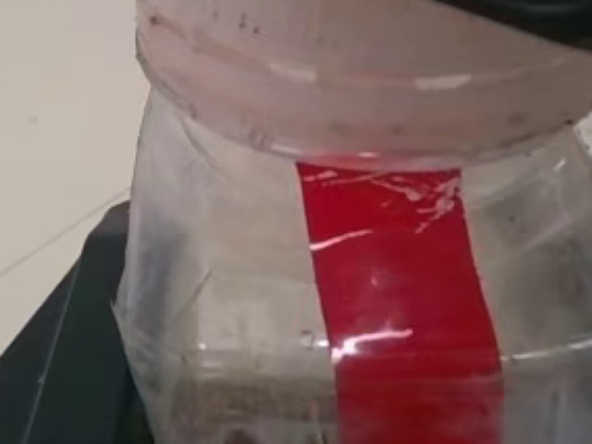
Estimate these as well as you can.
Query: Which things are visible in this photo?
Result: A clear plastic container with a red strip, a pale floor or surface, and some black objects at the edges are visible.
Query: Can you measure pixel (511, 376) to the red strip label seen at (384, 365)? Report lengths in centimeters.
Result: 0.9 centimeters
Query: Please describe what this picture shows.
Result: The picture shows a close view of a clear, scuffed plastic container with a pale pinkish upper part and a vertical red strip, set against a pale background with dark objects at the edges.
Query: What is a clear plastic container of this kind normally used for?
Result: Storing or holding contents
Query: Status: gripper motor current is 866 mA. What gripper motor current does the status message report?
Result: The reported gripper motor current is 866 mA.
